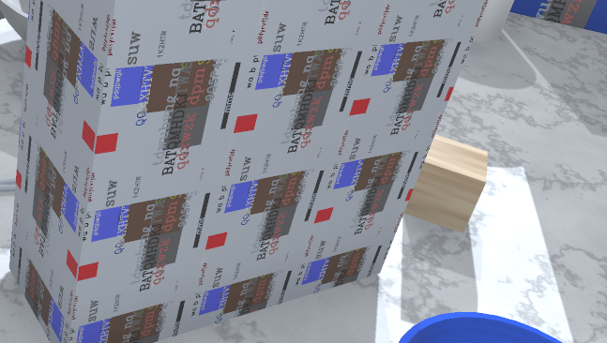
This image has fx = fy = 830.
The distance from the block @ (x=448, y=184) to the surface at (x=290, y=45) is 18.0cm.
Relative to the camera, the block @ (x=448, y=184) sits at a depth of 42.1cm.
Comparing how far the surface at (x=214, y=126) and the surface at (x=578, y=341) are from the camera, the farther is the surface at (x=578, y=341).
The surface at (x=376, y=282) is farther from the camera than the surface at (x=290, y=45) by 11.6cm.
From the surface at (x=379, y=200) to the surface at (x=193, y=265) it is 9.0cm.
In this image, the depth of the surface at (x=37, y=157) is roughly 28.2cm.
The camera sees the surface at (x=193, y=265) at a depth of 30.2cm.
